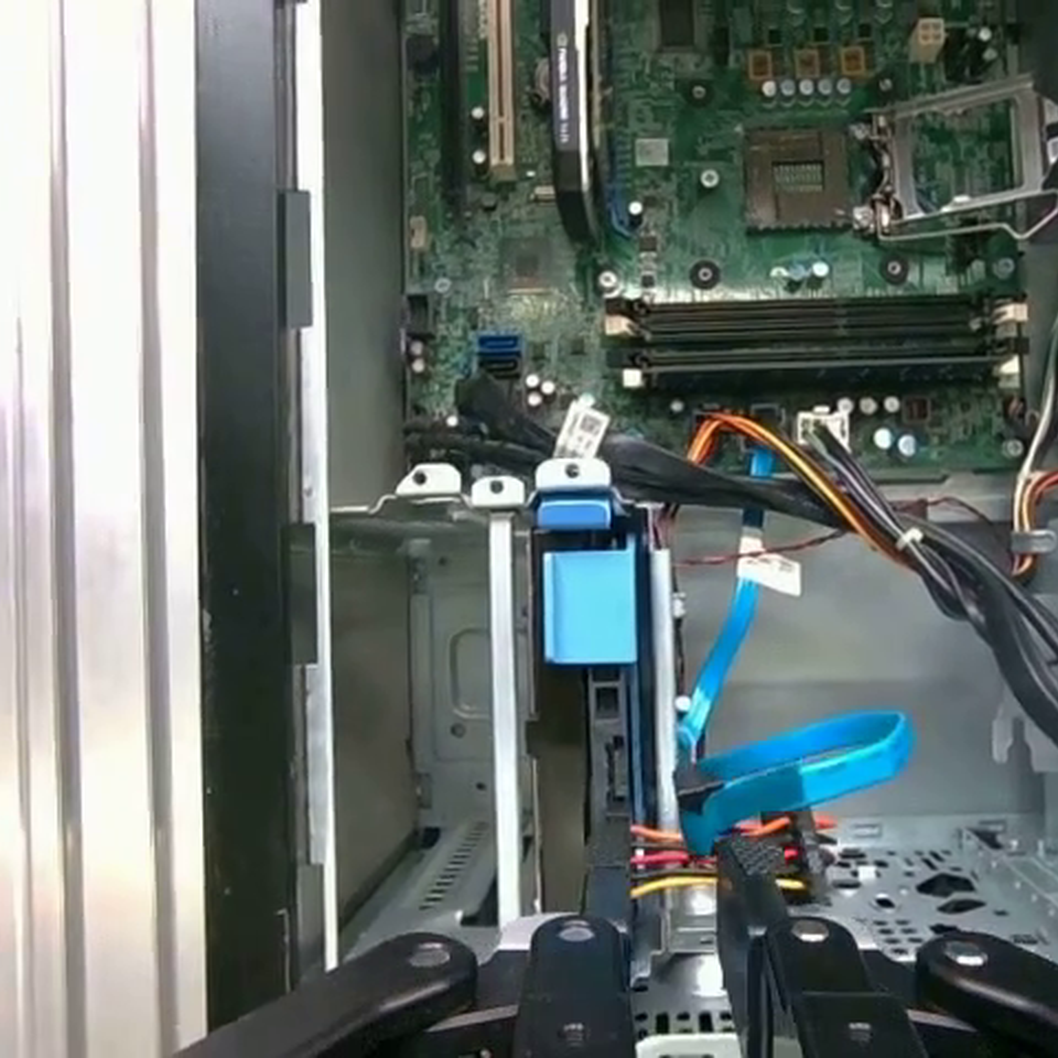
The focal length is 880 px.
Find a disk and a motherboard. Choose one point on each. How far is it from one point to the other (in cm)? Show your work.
Disk: at (624, 728), depth ≈ 20.8 cm
Motherboard: at (803, 199), depth ≈ 34.7 cm
Offset across the image ≈ 19.4 cm
Depth offset = 34.7 − 20.8 = 13.9 cm
Distance = √(offset across the image² + depth offset²) = √(19.4² + 13.9²) = 23.9 cm
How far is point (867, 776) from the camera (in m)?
0.211
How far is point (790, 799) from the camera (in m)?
0.209
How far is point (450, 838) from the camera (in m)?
0.315
